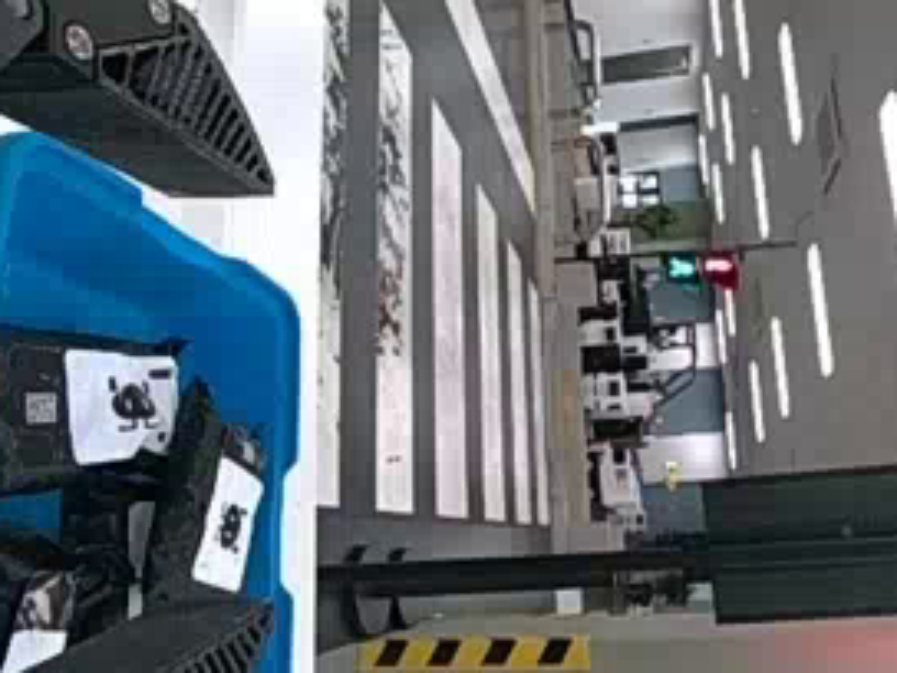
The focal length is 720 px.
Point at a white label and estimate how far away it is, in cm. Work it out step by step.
Pixel: (123, 387)
Opposite edges: (70, 407), (176, 407)
Size in pixels = 176 - 70 = 106 px
Real size ≈ 5.3 cm
Depth = focal length · real size / size in pixels = 720 · 5.3 / 106 = 36.0 cm
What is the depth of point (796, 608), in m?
1.671
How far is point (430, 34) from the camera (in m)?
3.938
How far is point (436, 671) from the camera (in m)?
2.415
